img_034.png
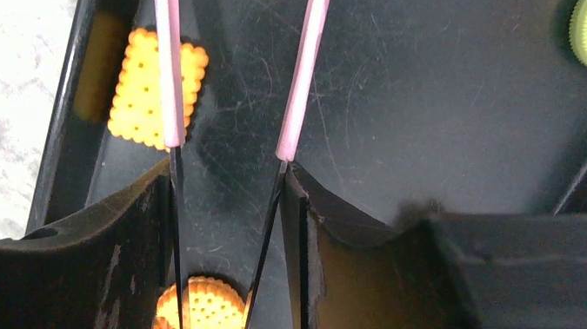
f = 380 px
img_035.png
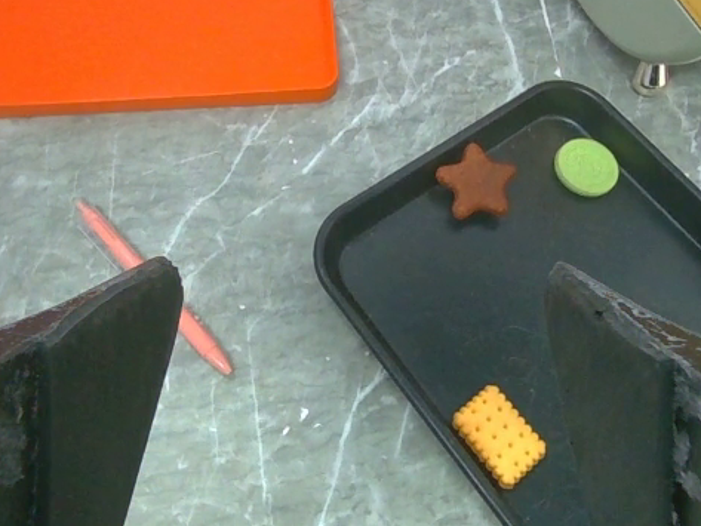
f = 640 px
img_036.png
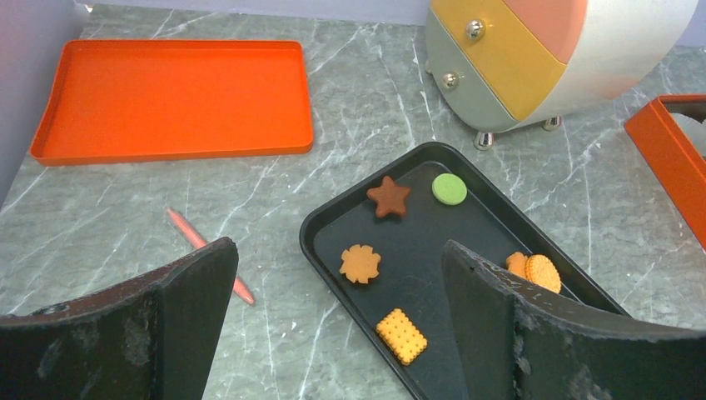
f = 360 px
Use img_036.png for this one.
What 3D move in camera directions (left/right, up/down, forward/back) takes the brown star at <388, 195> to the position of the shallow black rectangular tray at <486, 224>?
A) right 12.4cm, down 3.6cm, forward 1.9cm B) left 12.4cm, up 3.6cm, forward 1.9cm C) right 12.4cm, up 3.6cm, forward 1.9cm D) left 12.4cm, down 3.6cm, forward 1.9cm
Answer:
A
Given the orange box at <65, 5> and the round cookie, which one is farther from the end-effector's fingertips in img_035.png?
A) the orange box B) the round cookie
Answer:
A
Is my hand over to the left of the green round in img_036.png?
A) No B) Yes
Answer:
B
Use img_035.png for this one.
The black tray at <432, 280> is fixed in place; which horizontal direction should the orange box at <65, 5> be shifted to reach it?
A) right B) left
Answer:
A
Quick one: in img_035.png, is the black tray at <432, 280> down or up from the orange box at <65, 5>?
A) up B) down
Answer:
B
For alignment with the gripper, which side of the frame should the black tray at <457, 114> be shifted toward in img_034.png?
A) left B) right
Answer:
A
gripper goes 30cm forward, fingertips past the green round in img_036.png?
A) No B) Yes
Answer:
B
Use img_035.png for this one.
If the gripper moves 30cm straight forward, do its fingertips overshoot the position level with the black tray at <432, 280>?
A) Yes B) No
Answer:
A
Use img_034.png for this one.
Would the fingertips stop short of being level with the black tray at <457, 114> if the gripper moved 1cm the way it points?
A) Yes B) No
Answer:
A
